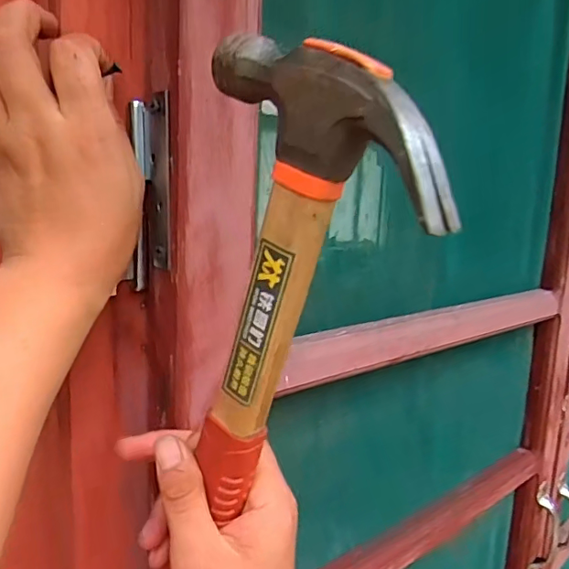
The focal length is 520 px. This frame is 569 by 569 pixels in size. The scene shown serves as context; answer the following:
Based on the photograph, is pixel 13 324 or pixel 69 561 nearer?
pixel 13 324

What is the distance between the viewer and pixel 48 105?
0.237 m

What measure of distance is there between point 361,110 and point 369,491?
1.342ft

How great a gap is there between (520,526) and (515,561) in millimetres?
53

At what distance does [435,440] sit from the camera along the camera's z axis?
573mm

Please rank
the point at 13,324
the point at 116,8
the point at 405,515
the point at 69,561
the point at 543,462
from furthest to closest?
the point at 543,462, the point at 405,515, the point at 69,561, the point at 116,8, the point at 13,324

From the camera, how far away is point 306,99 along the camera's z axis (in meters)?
0.179

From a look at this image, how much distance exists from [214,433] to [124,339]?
0.354 ft

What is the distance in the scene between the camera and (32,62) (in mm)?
231

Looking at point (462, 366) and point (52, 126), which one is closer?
point (52, 126)

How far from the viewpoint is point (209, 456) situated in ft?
0.804

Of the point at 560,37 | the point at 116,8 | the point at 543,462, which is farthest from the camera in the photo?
the point at 543,462

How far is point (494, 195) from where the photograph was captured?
577 millimetres

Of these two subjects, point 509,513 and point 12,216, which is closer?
point 12,216

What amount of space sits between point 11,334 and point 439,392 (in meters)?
0.451

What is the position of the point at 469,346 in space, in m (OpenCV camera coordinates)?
(0.208, 0.069, 0.584)

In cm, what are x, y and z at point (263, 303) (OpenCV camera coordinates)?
(-0.8, 0.8, 20.9)

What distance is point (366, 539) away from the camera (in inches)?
18.91

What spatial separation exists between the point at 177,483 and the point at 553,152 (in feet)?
1.983

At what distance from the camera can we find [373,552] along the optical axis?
483 mm

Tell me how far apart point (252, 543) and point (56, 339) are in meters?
0.130

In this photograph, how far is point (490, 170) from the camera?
1.880 ft

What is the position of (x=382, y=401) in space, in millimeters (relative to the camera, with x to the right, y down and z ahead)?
(91, 108, 481)
